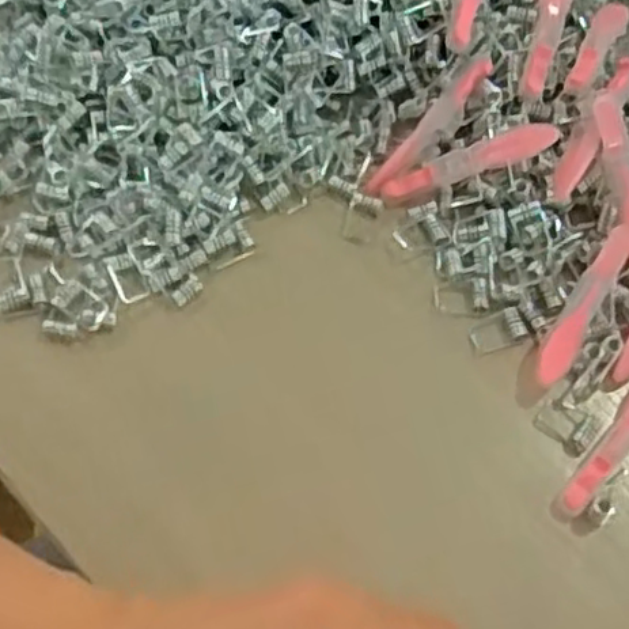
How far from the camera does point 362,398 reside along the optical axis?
36.1 centimetres

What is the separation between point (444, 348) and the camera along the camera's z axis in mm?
368

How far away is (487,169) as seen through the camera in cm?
38.3

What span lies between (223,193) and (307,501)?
13.6 cm

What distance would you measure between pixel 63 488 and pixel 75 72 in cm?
18.4

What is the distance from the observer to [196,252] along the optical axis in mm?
375

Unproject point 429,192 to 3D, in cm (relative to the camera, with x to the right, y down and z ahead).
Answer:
(5.2, -5.5, 38.9)

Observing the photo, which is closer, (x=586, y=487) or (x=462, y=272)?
(x=586, y=487)

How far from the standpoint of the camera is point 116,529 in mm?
339

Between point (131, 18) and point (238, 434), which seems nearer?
point (238, 434)

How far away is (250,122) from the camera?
0.389m

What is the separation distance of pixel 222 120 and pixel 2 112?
0.328ft

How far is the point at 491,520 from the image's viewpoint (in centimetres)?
33.8

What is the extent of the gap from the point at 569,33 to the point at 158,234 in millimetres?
213

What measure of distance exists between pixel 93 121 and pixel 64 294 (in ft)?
0.267

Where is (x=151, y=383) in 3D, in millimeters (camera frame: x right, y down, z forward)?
(-66, 28, 359)

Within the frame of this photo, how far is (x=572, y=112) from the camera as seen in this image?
15.34 inches

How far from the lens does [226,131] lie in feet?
1.264

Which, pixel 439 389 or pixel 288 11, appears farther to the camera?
pixel 288 11

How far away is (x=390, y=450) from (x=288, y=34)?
0.192 meters

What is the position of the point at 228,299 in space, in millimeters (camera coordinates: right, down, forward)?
(-36, -6, 374)
